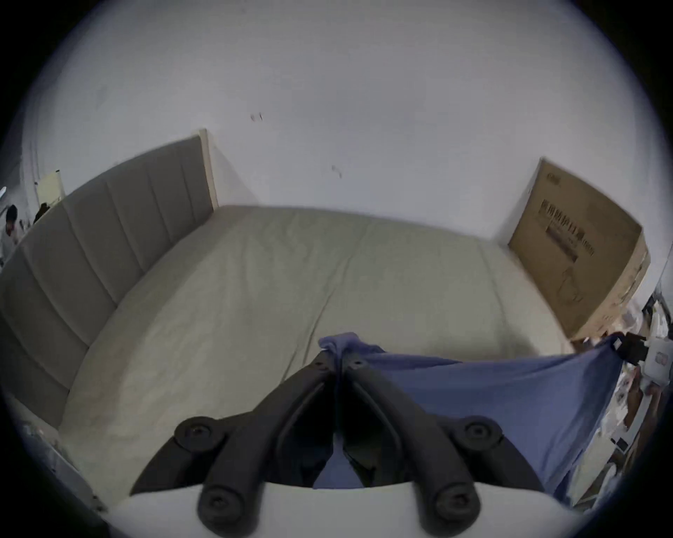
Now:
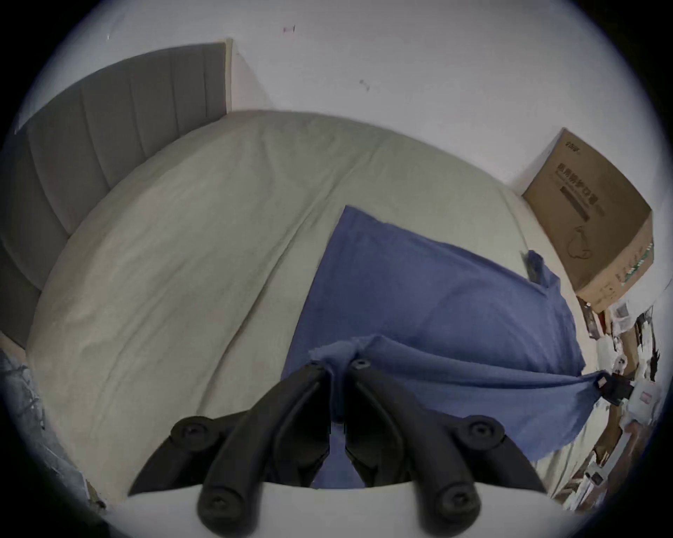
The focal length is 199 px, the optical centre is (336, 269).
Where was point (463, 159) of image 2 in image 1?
[444, 227]
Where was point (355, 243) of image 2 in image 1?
hidden
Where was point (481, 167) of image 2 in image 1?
[463, 229]
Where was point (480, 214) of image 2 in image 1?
[455, 310]
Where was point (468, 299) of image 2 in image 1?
hidden
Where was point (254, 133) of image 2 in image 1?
[238, 251]
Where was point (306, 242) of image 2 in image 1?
hidden
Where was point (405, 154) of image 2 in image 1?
[380, 253]
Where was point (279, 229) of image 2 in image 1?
[265, 385]
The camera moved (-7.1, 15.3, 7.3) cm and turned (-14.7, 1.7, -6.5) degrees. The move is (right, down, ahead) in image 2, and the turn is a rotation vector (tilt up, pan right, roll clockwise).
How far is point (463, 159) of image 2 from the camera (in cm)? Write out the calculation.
In image 1: (444, 227)
Lens distortion: too large to triangulate
Depth ≈ 69.1 cm
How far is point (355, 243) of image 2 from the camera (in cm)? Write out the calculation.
In image 1: hidden, so can't triangulate
Depth ≈ 25.4 cm
